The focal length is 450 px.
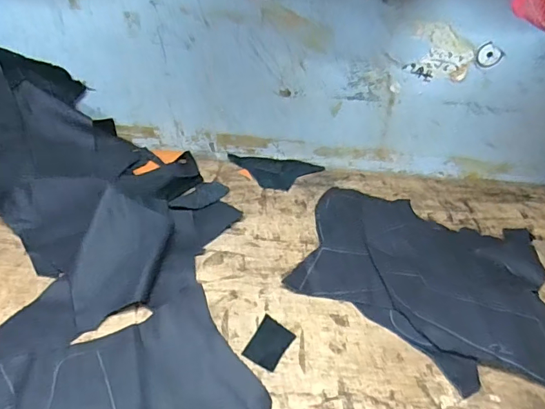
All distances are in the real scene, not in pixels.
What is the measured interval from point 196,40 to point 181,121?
12.5 cm

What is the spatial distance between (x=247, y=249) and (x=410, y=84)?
318 millimetres

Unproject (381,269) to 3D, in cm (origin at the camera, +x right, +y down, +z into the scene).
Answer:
(12.8, 7.7, 52.2)

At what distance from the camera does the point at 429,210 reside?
63.2 centimetres

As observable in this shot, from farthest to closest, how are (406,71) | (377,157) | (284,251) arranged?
(377,157) → (406,71) → (284,251)

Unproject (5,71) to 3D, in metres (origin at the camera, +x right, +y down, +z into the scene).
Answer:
(-0.354, -0.176, 0.591)

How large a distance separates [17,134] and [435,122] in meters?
0.568

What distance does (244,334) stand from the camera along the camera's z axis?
447 mm

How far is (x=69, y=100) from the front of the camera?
622 millimetres

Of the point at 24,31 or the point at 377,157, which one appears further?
the point at 377,157

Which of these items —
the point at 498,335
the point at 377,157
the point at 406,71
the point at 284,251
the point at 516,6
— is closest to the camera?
the point at 516,6

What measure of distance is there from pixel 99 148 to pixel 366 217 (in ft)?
1.257

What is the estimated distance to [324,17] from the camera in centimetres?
55.2

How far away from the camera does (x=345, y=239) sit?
1.825ft

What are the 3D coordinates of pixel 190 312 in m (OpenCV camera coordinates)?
(-0.079, 0.104, 0.431)

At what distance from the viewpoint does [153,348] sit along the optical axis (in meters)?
0.418

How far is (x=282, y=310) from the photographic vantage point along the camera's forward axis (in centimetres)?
47.5

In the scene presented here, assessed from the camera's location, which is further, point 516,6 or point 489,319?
point 489,319

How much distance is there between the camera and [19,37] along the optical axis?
1.889 feet

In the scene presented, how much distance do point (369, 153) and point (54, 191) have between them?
17.46 inches

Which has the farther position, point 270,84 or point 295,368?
point 270,84

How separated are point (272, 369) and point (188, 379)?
0.256 feet

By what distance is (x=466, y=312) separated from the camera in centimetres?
47.8
